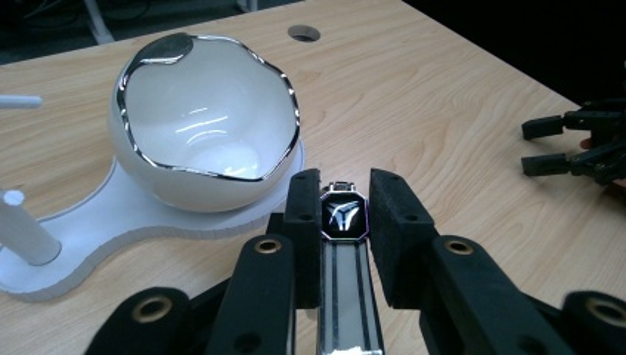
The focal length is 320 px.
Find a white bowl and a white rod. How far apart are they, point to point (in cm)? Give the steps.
White bowl: at (205, 117), depth ≈ 27.4 cm
White rod: at (28, 240), depth ≈ 19.8 cm
Difference in the image plane ≈ 12.4 cm
Depth difference = 27.4 - 19.8 = 7.6 cm
Total distance = sqrt(difference in the image plane^2 + depth difference^2) = sqrt(12.4^2 + 7.6^2) = 14.5 cm
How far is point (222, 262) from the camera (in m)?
0.248
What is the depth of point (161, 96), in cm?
25.4
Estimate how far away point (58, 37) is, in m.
1.411
